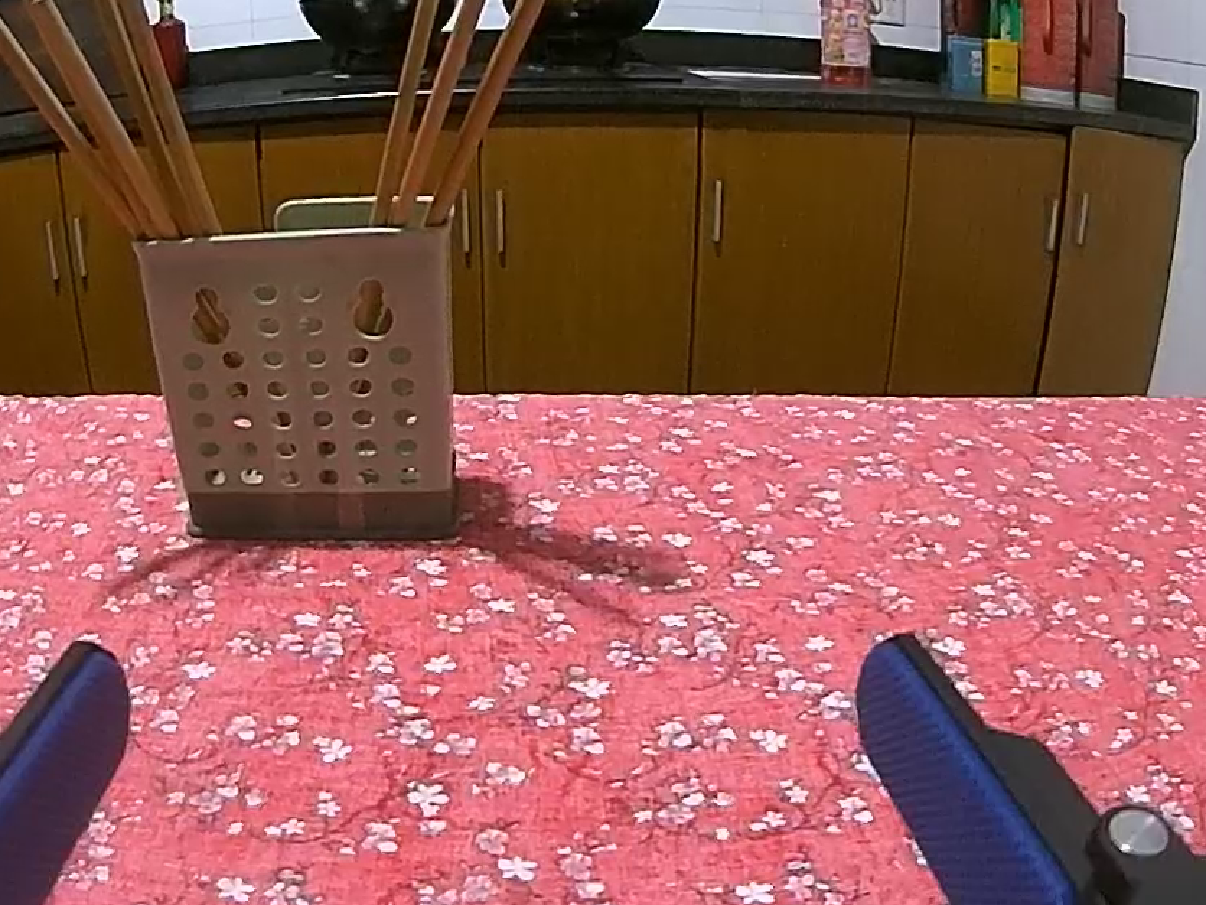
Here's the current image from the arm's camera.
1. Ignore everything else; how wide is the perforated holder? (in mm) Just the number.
129
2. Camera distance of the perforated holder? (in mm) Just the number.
367
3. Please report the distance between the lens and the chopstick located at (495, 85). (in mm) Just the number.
316
